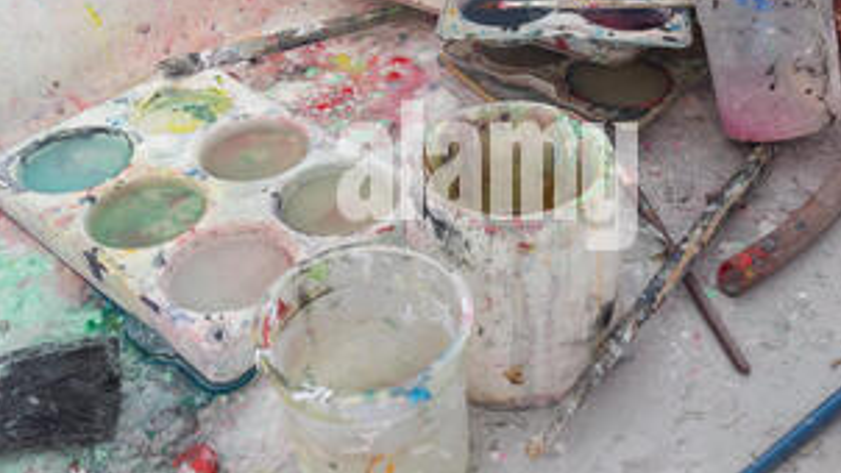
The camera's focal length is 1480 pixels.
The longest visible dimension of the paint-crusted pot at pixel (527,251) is 11 centimeters.
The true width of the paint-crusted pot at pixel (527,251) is 7 centimeters.
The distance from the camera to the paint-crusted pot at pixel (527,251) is 52 centimeters.
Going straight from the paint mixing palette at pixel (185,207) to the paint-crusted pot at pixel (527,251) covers 19 centimeters.
